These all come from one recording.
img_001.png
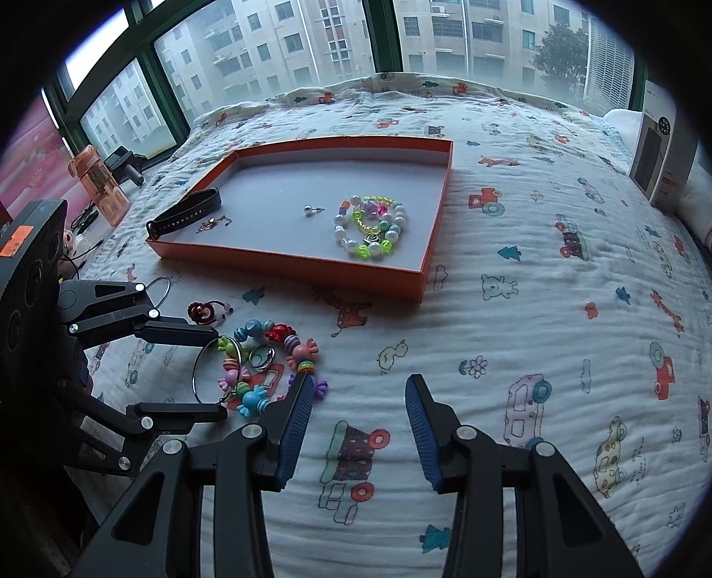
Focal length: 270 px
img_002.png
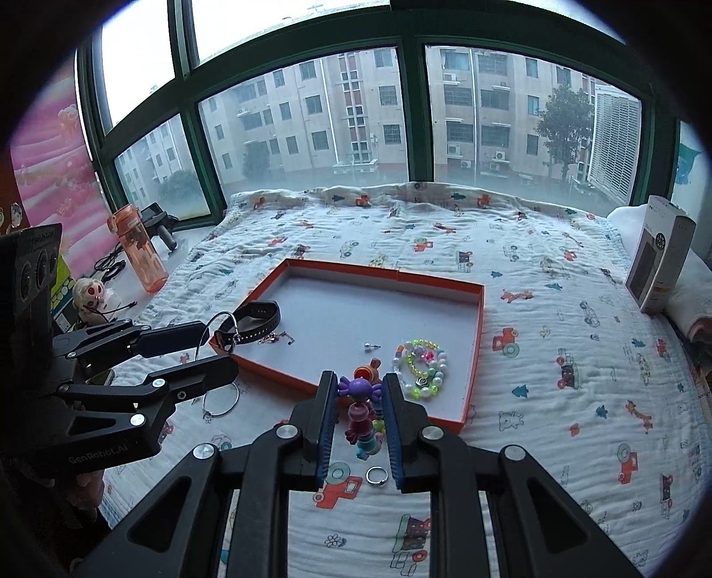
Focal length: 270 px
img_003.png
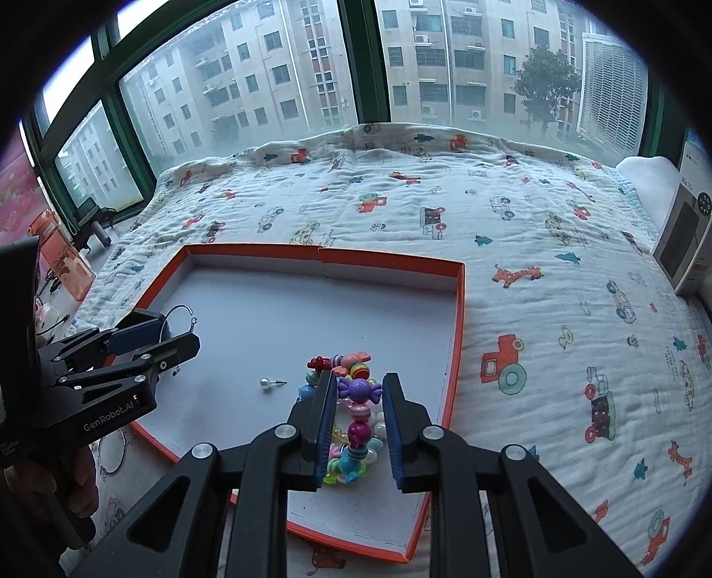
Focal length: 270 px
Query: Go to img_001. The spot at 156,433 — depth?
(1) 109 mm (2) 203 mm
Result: 1
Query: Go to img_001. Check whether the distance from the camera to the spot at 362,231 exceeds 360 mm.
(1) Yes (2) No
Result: 2
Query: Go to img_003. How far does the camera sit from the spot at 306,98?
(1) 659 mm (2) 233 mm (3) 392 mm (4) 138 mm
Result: 3
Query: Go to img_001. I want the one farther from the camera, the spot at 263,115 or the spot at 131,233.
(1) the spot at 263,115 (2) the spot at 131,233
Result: 1
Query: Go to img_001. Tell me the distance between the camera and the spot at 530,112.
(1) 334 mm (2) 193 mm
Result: 1
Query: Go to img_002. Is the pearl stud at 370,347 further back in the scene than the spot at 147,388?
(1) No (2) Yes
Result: 2
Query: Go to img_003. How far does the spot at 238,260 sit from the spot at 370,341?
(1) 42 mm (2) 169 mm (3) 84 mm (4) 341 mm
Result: 2
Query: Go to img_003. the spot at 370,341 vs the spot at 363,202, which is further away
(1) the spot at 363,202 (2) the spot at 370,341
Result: 1
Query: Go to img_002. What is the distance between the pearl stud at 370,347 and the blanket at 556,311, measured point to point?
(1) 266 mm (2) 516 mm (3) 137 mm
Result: 1
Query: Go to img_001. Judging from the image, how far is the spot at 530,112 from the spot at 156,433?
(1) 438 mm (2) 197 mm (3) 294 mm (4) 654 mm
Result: 4
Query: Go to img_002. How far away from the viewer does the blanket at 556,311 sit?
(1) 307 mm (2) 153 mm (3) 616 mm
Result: 1
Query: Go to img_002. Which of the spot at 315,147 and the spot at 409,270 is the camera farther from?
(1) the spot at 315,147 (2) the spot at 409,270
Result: 1
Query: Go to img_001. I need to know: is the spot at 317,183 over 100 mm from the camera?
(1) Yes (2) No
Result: 1
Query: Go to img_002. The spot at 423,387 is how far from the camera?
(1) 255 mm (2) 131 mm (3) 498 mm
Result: 1
